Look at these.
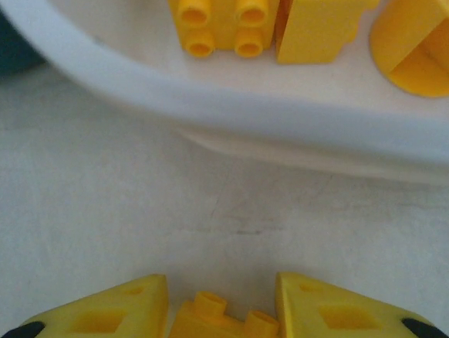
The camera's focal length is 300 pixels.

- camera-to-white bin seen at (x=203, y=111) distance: 37 mm.
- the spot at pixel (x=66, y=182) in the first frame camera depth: 104 mm.
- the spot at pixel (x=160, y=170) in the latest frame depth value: 103 mm.
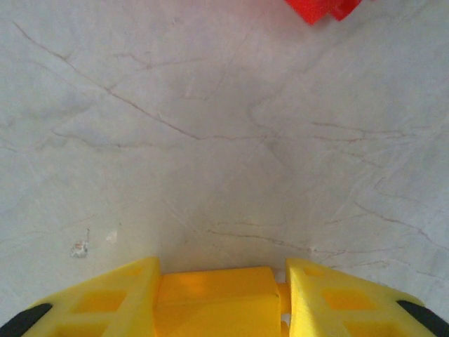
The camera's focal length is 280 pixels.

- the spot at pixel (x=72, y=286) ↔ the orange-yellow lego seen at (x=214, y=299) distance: 53 mm.
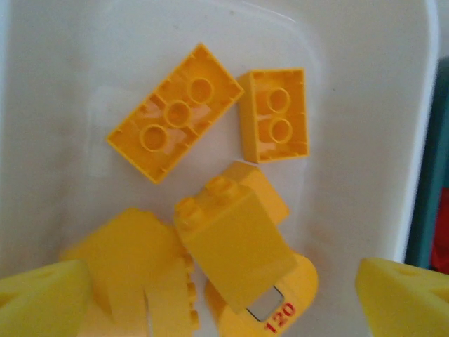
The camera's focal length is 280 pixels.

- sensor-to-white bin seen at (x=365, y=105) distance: 145 mm.
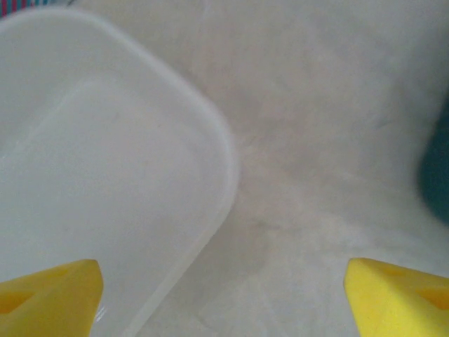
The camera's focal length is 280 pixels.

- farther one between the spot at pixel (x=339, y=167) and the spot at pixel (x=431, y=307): The spot at pixel (x=339, y=167).
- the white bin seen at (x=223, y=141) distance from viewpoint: 213 mm.
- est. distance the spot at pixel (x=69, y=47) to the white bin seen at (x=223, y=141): 145 mm.
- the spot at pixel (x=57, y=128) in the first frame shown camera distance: 107 mm.
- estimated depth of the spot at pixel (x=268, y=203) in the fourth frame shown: 209 mm.
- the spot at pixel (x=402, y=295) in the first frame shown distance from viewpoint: 94 mm.
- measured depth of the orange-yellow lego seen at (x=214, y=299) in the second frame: 81 mm.
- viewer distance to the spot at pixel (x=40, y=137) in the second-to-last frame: 102 mm.
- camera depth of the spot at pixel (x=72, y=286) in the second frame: 96 mm.
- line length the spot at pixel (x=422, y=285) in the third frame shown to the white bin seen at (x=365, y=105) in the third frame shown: 101 mm.
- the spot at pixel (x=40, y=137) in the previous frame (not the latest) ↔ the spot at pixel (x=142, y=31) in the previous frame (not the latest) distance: 74 mm.
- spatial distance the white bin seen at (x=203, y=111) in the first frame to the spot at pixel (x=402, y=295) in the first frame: 93 mm.
